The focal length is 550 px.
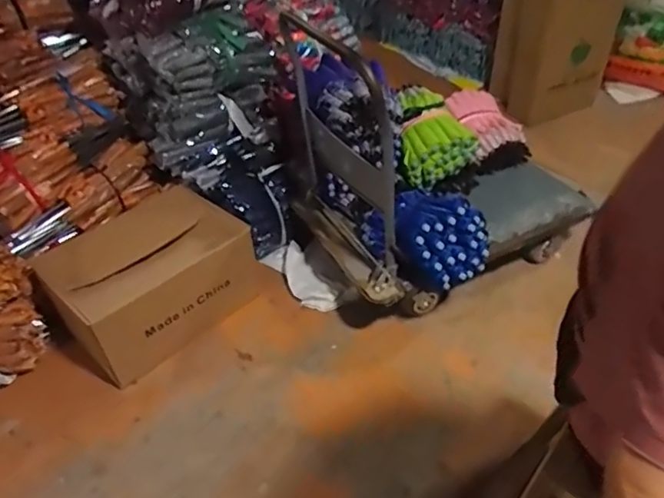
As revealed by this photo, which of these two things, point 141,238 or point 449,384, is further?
point 141,238

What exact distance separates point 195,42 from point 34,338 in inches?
40.85

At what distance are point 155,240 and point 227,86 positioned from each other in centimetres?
57.3

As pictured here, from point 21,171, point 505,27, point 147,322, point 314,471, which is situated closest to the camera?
point 314,471

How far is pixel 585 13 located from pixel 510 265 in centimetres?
117.0

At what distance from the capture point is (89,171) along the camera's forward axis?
185.9 centimetres

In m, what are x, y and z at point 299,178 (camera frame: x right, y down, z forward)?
(-0.114, -0.246, 1.909)

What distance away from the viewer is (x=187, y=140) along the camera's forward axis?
71.66 inches

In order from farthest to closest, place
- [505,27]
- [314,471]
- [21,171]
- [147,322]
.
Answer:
[505,27] → [21,171] → [147,322] → [314,471]

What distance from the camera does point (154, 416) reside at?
154.5 centimetres

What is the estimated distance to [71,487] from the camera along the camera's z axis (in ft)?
4.39

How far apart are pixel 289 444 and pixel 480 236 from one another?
29.94 inches

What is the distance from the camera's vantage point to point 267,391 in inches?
62.43

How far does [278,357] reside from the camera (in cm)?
167.9

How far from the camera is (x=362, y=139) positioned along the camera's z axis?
157.6cm

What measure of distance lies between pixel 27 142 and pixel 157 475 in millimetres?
1142

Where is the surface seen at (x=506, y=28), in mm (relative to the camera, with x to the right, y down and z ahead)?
(790, -1000, 2481)

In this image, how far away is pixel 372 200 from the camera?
5.518 ft

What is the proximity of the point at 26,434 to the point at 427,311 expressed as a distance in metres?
1.23

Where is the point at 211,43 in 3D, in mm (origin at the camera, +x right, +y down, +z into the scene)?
(-384, -657, 1745)

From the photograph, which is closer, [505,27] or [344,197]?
[344,197]

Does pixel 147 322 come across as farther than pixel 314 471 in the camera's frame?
Yes

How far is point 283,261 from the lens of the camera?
6.453 ft
